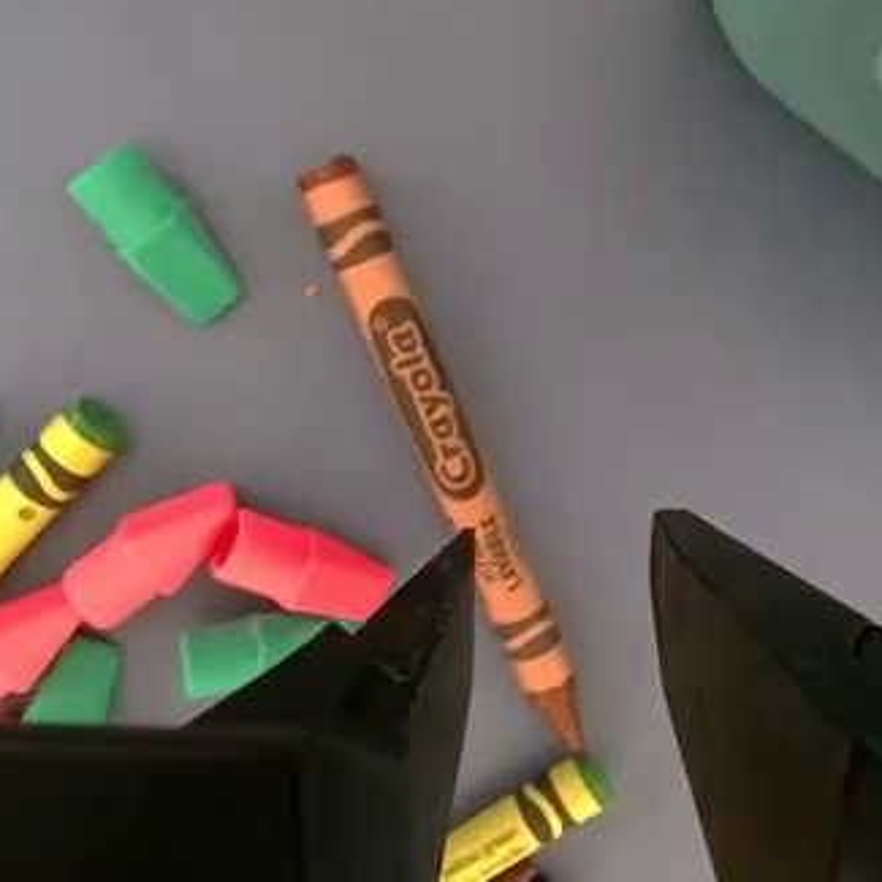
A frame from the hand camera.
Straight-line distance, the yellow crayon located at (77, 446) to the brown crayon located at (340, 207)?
About 0.047 m
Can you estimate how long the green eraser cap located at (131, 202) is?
About 0.024 m
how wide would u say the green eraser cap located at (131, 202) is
About 0.010 m
